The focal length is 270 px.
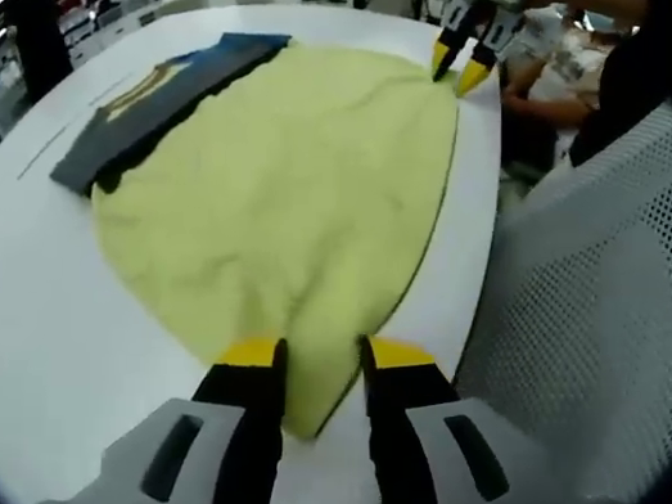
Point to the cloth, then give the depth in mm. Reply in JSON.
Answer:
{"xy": [285, 206], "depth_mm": 163}

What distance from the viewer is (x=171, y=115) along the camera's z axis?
20.3cm

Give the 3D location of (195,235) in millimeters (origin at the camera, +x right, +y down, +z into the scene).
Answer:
(-84, -8, 149)

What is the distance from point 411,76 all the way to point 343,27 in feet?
0.742

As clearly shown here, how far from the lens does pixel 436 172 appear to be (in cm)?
18.5

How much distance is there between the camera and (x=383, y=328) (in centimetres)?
13.4

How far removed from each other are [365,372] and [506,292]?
9.7 centimetres

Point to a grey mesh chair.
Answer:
(600, 309)

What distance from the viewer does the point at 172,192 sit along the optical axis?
164 mm

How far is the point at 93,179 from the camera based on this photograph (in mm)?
152

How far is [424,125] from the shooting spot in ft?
0.692

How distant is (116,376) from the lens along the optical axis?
0.354ft

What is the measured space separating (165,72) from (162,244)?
31.1cm

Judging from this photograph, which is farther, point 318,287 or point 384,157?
point 384,157

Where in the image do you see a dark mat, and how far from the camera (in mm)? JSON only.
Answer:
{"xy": [163, 97], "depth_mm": 228}

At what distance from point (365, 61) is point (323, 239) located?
0.836 feet

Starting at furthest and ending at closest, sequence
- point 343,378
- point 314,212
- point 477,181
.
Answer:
point 477,181
point 314,212
point 343,378

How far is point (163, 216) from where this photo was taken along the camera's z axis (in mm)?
155

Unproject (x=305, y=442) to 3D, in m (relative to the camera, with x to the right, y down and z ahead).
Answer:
(-0.013, 0.090, 0.104)

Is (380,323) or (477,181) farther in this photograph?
(477,181)

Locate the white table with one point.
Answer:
(16, 347)
